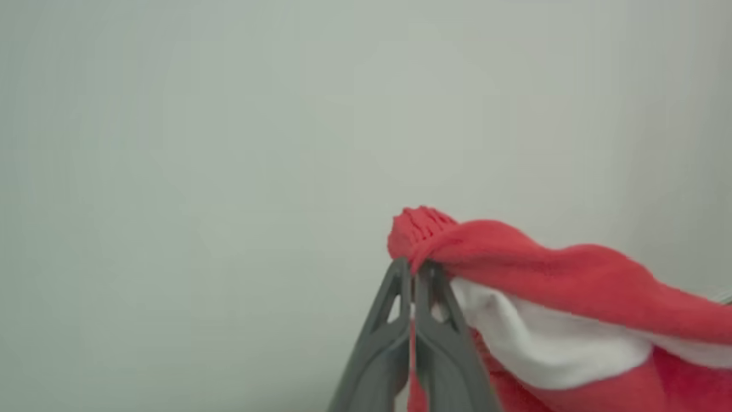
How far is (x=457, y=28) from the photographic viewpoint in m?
0.559

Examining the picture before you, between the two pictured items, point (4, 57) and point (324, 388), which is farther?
point (324, 388)

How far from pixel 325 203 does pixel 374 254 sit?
10.9 cm

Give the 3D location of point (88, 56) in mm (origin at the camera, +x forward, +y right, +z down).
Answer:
(449, -282, -152)

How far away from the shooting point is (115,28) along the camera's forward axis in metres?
0.448

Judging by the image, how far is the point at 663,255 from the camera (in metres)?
0.839

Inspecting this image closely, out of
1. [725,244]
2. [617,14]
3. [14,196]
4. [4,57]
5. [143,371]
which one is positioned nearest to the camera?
[4,57]

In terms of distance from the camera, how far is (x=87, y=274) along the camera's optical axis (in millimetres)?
510

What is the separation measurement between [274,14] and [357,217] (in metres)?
0.270

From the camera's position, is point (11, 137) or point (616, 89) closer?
point (11, 137)

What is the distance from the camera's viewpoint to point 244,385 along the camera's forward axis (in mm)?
610

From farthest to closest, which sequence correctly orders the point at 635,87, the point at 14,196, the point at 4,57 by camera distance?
the point at 635,87 → the point at 14,196 → the point at 4,57

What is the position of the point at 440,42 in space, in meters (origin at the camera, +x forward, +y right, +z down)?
(0.558, 0.100, -0.220)

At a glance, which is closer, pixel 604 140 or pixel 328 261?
pixel 328 261

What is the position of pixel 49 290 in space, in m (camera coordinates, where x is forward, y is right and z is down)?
(0.502, -0.366, 0.098)

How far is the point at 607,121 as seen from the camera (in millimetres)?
694

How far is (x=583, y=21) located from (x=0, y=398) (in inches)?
37.33

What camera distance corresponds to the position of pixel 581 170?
70.5 centimetres

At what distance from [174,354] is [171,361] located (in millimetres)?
11

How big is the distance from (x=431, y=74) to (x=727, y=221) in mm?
845

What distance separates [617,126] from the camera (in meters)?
0.705

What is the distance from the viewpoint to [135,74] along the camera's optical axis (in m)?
0.466

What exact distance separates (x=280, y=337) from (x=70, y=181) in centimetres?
32.2
